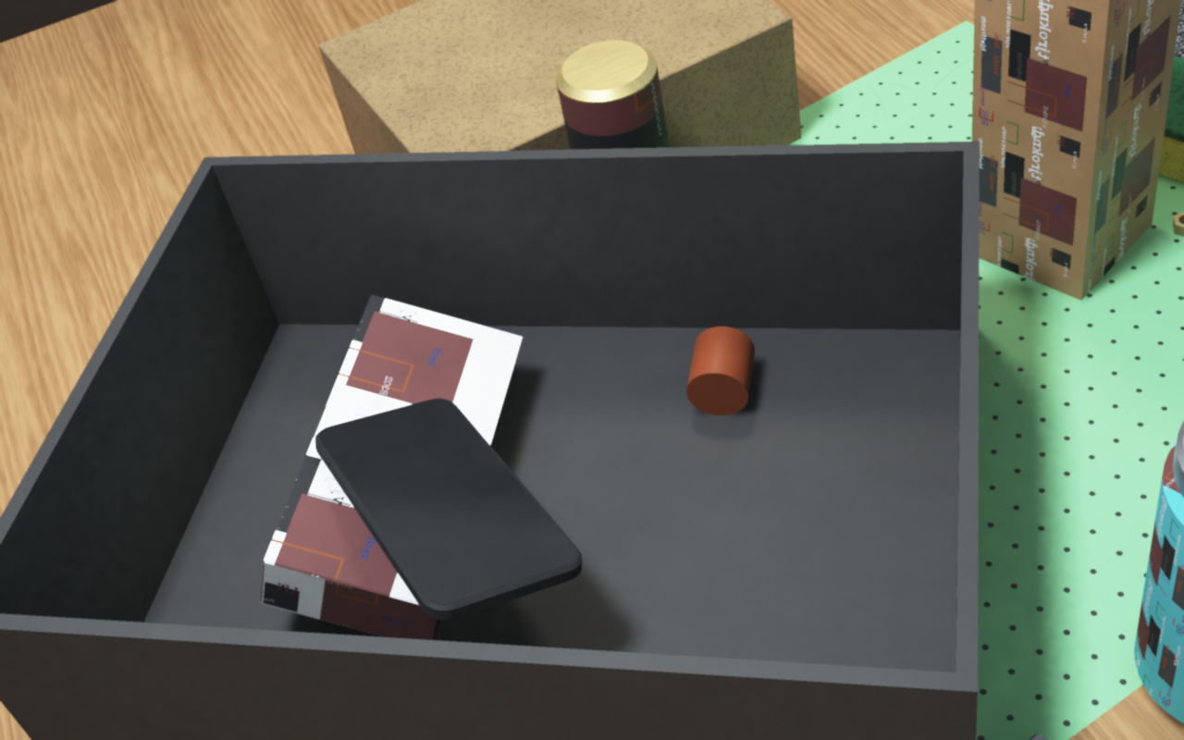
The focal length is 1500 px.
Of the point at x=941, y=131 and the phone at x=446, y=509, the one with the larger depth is the point at x=941, y=131.
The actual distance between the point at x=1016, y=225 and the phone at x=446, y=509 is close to three hundred forty-three millimetres.
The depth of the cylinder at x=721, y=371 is seven hundred forty-five millimetres.
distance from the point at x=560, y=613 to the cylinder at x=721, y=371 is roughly one hundred forty-six millimetres
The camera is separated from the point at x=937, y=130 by nine hundred five millimetres.
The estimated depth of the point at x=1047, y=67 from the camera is seven hundred five millimetres.
